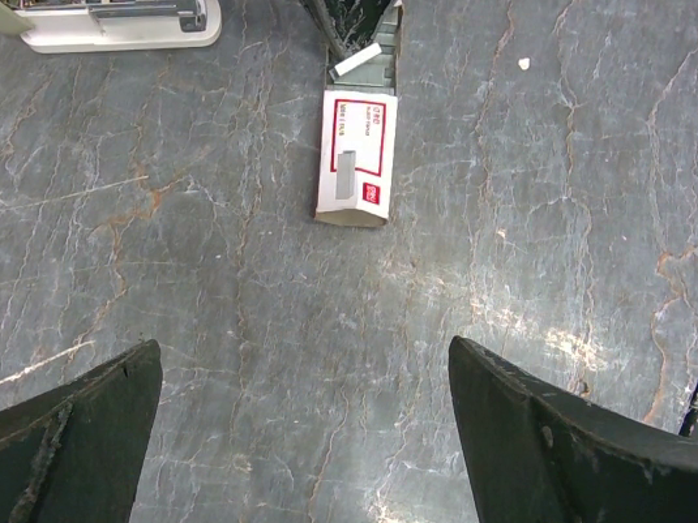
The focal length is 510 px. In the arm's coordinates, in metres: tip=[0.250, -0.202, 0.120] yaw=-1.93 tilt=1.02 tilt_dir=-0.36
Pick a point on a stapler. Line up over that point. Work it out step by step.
Stapler: at (58, 12)
Spot straight below the gripper: (307, 360)
Gap right in the picture ≈ -0.121 m
Gap up in the picture ≈ 0.170 m
Picture right, in the arm's axes = (cos(yaw), sin(yaw)) = (cos(-1.93), sin(-1.93)) = (-0.352, -0.936)
Picture up, in the arm's axes = (-sin(yaw), cos(yaw)) = (0.936, -0.352)
Move = gap right * picture right + gap up * picture up = -0.121 * (-0.352, -0.936) + 0.170 * (0.936, -0.352) = (0.202, 0.053) m
New position = tip + move = (0.250, -0.202) + (0.202, 0.053) = (0.452, -0.149) m
Length of the move = sqrt(0.202^2 + 0.053^2) = 0.209 m
Already lined up (within 0.02 m)? 0.209 >= 0.02, so no
